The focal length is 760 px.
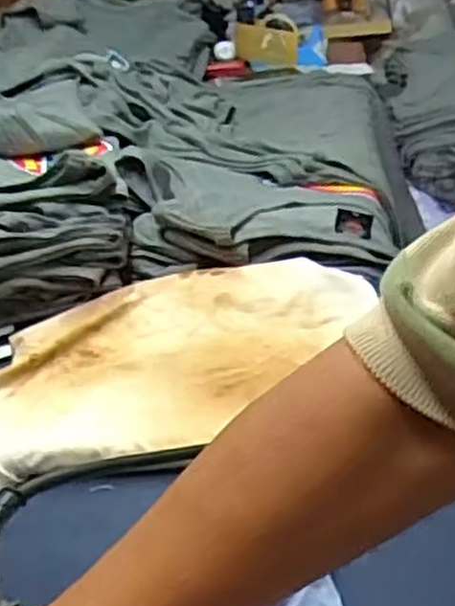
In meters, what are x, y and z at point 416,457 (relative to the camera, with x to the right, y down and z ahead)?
(0.067, 0.055, 0.266)

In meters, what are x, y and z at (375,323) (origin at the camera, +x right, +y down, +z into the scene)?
(0.055, 0.007, 0.280)

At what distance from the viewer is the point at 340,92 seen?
141.5 centimetres

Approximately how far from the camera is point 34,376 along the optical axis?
705 millimetres

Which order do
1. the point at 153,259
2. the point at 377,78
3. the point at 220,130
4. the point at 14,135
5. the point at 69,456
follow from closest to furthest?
1. the point at 69,456
2. the point at 153,259
3. the point at 14,135
4. the point at 220,130
5. the point at 377,78

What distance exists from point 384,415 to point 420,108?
1.335m

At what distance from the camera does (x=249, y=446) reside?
0.274 meters

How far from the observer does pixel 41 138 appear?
100.9 centimetres

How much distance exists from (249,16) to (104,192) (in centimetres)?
100.8

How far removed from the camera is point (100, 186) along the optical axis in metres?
0.789

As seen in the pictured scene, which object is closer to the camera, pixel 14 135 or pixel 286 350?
pixel 286 350

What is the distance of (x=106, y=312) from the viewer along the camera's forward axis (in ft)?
2.501

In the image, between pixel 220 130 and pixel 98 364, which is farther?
pixel 220 130

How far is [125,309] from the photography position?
76.6cm

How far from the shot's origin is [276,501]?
0.262 metres

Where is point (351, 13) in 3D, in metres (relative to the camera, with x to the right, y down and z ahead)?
(0.408, -0.947, 2.536)

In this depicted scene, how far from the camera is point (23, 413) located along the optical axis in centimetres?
65.0

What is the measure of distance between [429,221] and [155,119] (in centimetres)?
68.2

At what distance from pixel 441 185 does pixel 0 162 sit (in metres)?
0.889

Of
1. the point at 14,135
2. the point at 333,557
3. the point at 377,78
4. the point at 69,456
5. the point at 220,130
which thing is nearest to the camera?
the point at 333,557

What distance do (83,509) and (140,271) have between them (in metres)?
0.337

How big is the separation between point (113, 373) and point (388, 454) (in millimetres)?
464
